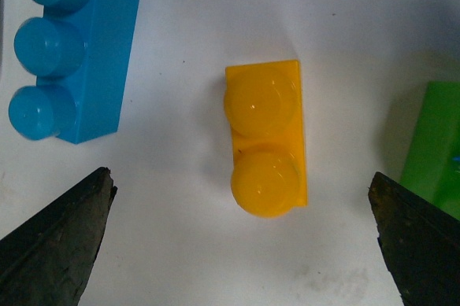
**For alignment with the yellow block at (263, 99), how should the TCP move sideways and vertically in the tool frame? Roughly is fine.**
0.01 m to the right / 0.02 m up

